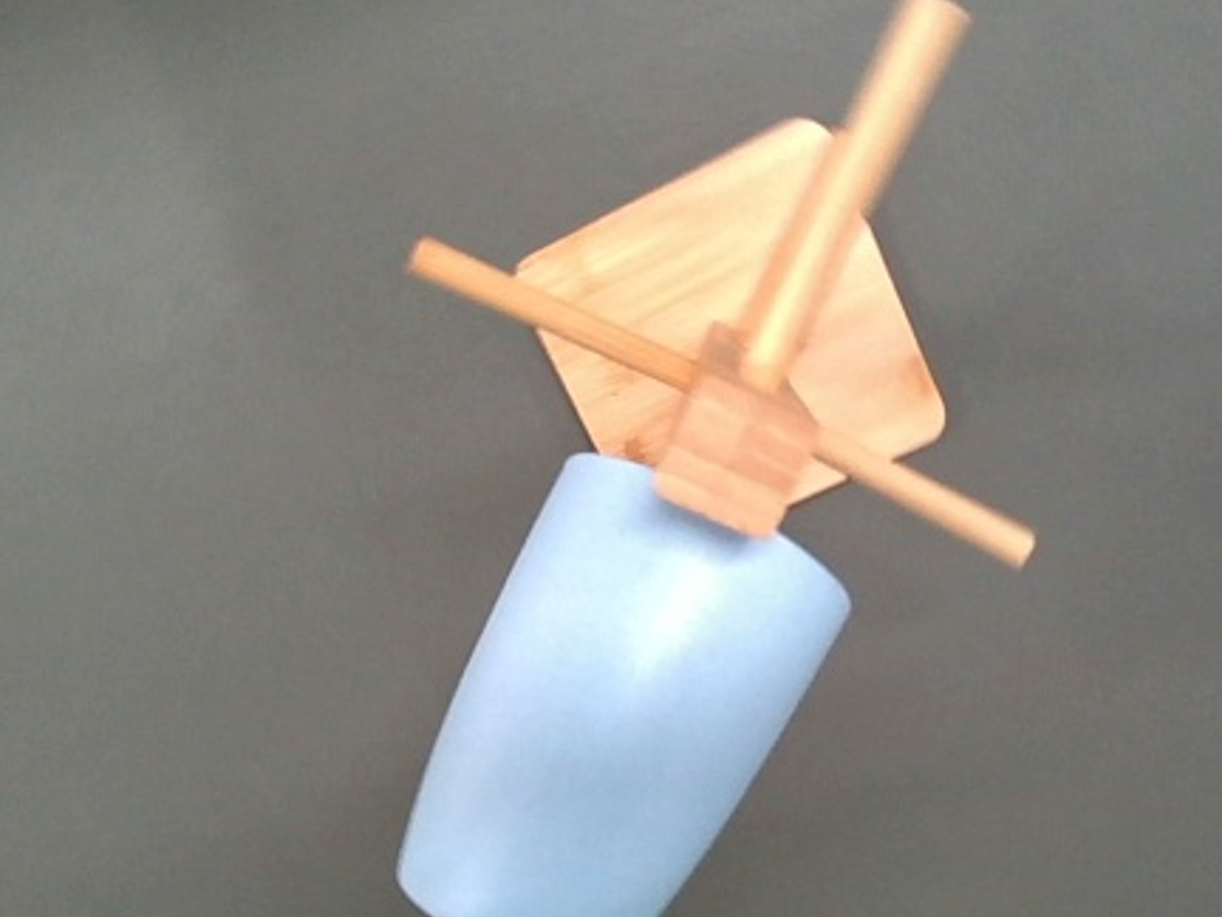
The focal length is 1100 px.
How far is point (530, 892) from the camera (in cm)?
23.2
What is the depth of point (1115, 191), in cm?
50.7
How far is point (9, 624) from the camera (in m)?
0.585
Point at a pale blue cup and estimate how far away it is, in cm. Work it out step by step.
Position in the image: (652, 646)
Opposite edges: (471, 661), (738, 797)
Apparent size = √((738 − 471)² + (797 − 661)²) = 300 px
True size ≈ 6.7 cm
Distance from the camera = focal length × true size ÷ apparent size = 1100 × 6.7 ÷ 300 = 24.6 cm
